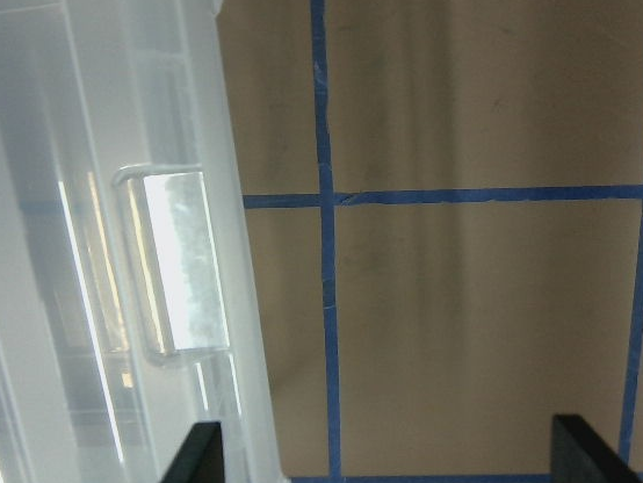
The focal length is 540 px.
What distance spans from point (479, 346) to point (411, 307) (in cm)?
6.3

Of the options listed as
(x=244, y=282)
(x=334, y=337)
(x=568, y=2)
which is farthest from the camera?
(x=334, y=337)

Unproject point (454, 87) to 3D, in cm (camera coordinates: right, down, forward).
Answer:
(9.3, -10.8, 37.4)

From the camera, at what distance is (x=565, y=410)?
1.398ft

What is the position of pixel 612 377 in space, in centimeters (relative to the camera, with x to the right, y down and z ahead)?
(22.9, 10.8, 41.7)

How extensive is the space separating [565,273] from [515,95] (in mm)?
138

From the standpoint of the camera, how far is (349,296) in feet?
1.360

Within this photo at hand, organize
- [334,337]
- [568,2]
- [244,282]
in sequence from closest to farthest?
[244,282], [568,2], [334,337]

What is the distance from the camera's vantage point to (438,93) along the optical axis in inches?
14.80

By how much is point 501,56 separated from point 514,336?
8.21 inches

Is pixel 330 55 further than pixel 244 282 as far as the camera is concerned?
Yes

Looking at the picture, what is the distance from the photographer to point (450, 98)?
37.6 centimetres

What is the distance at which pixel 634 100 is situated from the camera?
369 mm

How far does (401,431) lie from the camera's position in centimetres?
43.9

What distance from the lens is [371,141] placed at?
38.6 centimetres

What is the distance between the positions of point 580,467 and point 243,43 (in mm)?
335

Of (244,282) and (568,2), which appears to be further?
(568,2)

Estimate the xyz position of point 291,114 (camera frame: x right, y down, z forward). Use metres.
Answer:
(-0.021, -0.091, 0.385)

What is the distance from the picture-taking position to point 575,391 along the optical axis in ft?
1.384

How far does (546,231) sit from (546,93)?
0.100 meters

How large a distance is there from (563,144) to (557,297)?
0.379ft

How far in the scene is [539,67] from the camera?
36.8 cm

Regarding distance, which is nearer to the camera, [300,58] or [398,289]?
[300,58]
